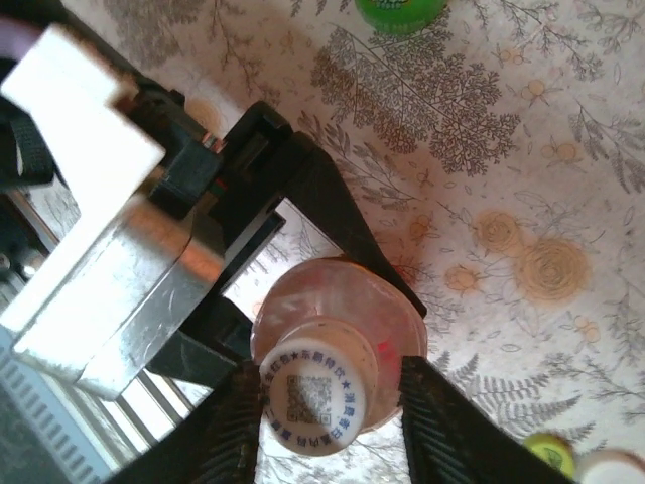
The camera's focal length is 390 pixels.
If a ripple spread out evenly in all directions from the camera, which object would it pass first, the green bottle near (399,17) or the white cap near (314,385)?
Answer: the white cap
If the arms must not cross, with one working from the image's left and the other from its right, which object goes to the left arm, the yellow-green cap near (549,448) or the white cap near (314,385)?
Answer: the white cap
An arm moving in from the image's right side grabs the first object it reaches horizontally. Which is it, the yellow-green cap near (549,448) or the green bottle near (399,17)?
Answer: the yellow-green cap
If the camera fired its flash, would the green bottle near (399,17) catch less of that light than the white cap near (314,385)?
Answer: yes
